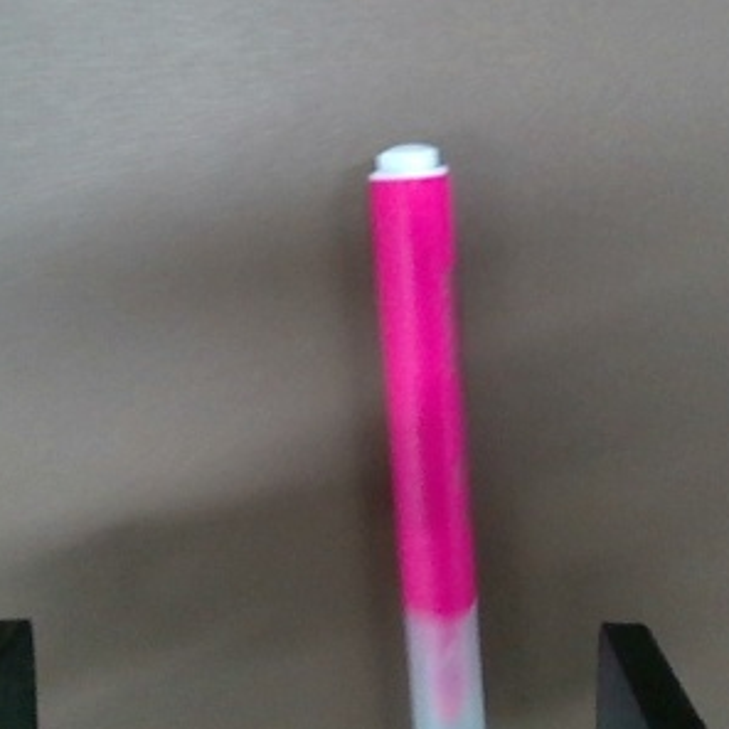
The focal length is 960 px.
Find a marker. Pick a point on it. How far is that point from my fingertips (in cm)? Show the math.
Where the fingertips would meet: pixel (319, 644), depth ≈ 16.4 cm
Marker: pixel (427, 447), depth ≈ 18.5 cm
Ahead = object depth − fingertip depth = 18.5 − 16.4 = 2.1 cm
Right of the fingertips ≈ 2.0 cm
Down from the fingertips ≈ -3.1 cm
Total distance = √(ahead² + right² + down²) = √(2.1² + 2.0² + (-3.1)²) = 4.2 cm
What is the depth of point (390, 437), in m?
0.20
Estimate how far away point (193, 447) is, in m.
0.19
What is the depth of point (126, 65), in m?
0.18
